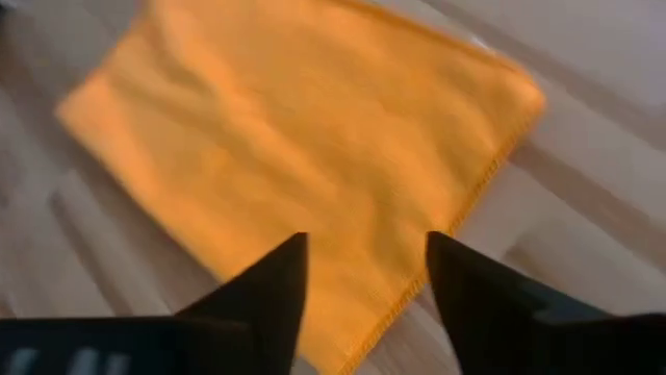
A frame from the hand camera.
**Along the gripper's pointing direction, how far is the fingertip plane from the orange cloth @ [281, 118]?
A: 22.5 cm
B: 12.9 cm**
B

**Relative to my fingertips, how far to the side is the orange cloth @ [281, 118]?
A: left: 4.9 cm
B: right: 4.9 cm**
A

